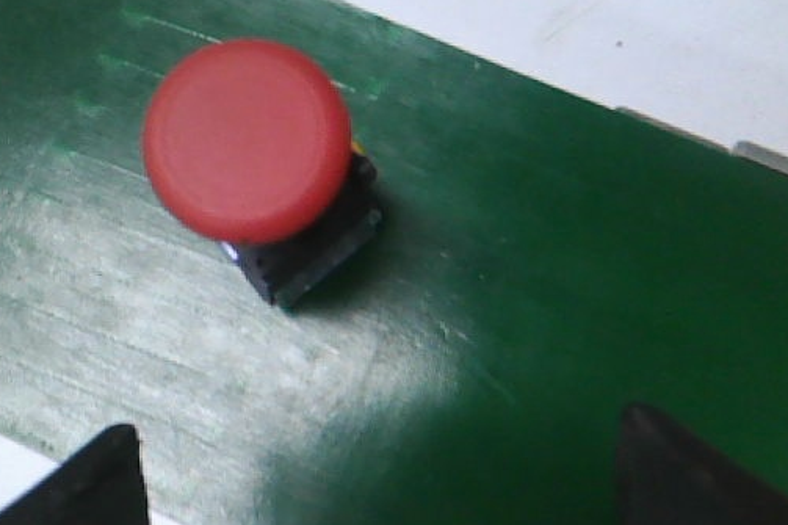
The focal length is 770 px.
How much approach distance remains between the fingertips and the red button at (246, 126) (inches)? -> ~1.5 in
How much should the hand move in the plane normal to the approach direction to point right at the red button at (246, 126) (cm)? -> left: 2.5 cm, up: 4.6 cm
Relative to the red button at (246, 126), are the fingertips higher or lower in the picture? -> lower
